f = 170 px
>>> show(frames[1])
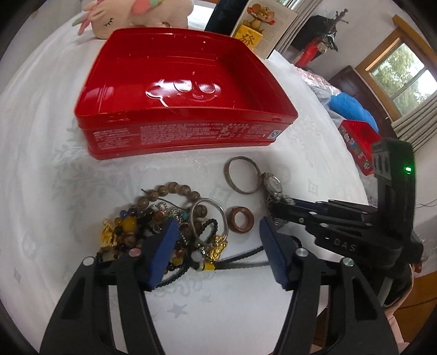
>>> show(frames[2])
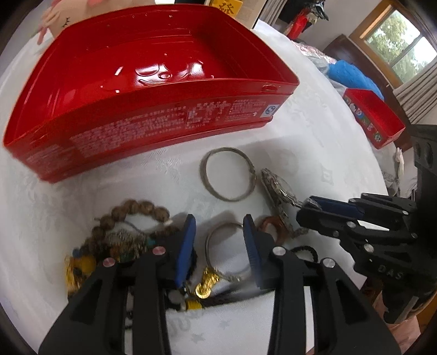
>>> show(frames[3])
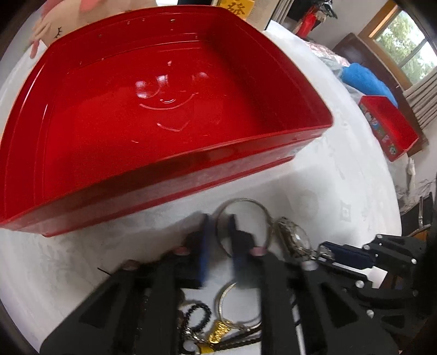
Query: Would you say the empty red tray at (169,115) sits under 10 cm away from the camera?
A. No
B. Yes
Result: A. No
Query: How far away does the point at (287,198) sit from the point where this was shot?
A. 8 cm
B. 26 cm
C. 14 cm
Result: C. 14 cm
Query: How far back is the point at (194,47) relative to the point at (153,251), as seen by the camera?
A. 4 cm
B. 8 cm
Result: B. 8 cm
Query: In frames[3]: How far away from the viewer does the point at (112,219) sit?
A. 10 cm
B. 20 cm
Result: A. 10 cm
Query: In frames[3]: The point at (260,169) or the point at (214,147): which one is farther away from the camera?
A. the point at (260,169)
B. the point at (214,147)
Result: A. the point at (260,169)
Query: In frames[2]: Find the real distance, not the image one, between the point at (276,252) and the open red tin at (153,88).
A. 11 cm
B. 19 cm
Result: A. 11 cm
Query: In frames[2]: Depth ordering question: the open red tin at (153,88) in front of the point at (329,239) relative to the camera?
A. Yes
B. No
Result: A. Yes
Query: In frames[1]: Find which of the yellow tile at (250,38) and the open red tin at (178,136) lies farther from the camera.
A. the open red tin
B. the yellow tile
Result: B. the yellow tile
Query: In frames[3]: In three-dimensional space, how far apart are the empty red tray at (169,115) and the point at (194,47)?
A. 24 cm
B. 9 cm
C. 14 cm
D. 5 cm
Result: C. 14 cm
